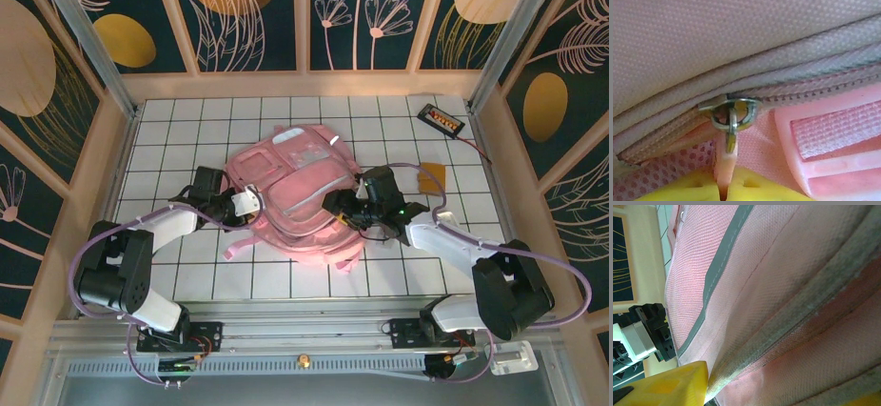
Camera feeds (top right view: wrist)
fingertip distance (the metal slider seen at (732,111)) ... 30mm
